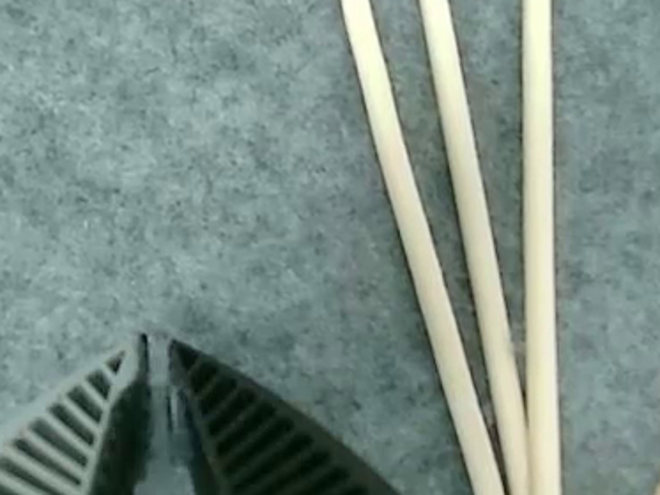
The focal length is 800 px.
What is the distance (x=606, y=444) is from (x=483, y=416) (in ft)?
0.09

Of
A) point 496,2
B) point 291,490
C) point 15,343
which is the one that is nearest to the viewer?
point 291,490

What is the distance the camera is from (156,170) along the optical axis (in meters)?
0.15

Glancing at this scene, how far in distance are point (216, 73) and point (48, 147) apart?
36 mm

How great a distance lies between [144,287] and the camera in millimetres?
145

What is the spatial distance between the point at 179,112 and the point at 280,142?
21 mm

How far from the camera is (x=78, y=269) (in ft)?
0.47

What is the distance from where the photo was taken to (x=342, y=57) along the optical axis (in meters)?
0.16

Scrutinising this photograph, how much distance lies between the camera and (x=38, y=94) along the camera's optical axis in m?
0.14

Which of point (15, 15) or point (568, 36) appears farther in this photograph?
point (568, 36)

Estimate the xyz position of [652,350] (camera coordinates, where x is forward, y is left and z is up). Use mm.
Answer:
(180, -68, -22)

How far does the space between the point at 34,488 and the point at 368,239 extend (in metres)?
0.09

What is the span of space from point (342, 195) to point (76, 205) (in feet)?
0.17

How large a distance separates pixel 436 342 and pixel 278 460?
67 millimetres

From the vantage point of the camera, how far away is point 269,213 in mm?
155

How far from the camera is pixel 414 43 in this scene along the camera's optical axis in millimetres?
170

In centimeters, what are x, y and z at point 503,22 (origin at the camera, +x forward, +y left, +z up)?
(17.8, -3.7, 4.8)

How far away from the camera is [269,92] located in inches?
6.24

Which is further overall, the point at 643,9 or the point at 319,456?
the point at 643,9

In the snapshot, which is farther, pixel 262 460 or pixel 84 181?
pixel 84 181

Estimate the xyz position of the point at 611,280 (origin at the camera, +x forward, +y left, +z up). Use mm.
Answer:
(179, -60, -7)

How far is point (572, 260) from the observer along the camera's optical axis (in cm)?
17.7

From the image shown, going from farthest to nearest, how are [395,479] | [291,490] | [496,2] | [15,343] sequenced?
1. [496,2]
2. [395,479]
3. [15,343]
4. [291,490]
